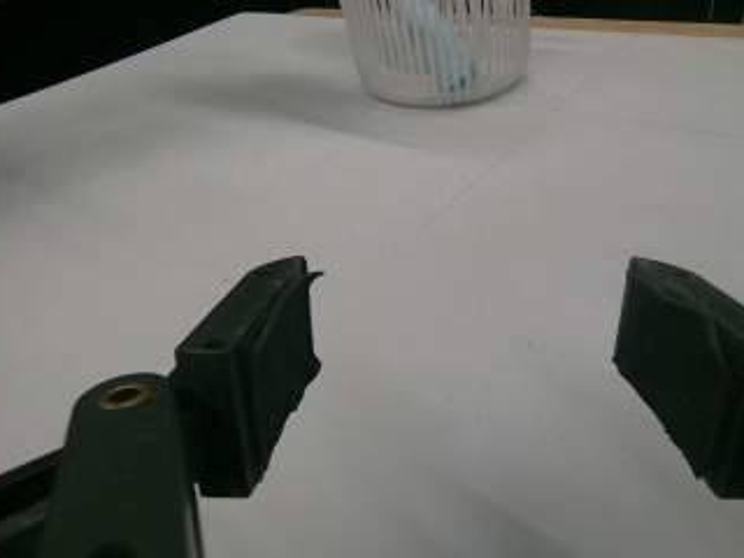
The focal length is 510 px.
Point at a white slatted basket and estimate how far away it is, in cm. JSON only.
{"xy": [440, 49], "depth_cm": 30.3}
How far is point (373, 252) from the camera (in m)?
0.226
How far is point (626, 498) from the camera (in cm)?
13.2
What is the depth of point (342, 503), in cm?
14.1
